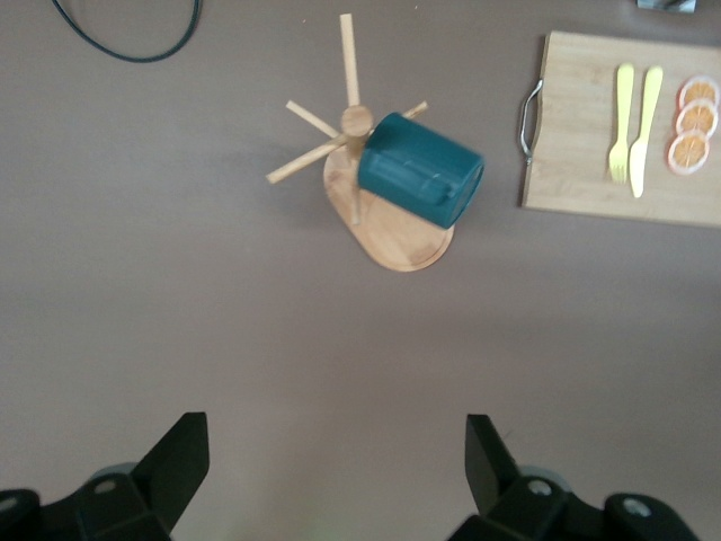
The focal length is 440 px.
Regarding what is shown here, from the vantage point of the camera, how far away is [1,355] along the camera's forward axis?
661 millimetres

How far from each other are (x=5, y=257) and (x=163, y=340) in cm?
25.9

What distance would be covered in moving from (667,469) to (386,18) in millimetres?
829

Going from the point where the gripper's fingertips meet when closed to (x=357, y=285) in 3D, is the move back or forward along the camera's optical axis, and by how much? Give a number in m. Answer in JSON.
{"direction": "forward", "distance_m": 0.492}

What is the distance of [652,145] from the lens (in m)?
0.617

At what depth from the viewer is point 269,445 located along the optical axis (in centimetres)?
69.2

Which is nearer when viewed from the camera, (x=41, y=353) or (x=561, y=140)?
(x=561, y=140)

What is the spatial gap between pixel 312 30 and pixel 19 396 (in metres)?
0.704

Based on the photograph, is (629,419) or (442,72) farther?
(629,419)

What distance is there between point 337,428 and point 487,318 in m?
0.292

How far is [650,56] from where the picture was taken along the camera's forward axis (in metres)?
0.599

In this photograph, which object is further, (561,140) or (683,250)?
(683,250)

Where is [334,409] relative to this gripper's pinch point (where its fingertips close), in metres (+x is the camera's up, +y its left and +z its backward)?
(-0.149, 0.037, -0.521)

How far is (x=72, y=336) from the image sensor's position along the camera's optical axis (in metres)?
0.659

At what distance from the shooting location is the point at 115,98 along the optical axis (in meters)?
0.610

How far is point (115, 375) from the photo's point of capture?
2.198ft

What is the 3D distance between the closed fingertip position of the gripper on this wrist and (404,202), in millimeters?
273

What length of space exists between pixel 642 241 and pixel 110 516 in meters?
0.743

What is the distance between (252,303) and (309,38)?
0.387m

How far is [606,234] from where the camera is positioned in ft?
2.140

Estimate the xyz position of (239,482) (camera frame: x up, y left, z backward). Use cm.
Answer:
(-33.5, 20.1, -70.1)

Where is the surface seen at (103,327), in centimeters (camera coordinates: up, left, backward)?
(-7.9, 39.6, -65.8)

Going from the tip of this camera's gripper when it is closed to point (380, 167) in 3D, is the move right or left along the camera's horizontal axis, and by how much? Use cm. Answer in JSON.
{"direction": "right", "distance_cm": 2.4}

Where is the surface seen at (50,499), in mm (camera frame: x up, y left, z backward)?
(-362, 506, -699)

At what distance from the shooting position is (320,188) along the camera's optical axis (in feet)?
2.083
